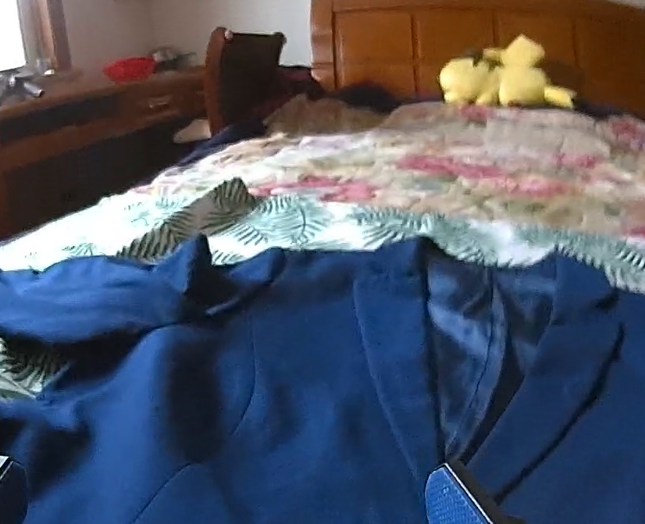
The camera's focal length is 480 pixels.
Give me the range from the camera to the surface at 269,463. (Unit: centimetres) 20.5 cm
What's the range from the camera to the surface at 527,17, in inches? 58.2 in
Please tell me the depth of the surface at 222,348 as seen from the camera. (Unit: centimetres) 30.7 cm
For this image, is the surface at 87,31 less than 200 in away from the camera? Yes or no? yes
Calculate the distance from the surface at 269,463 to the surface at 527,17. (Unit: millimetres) 1798 mm
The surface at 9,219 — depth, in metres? 1.085 m
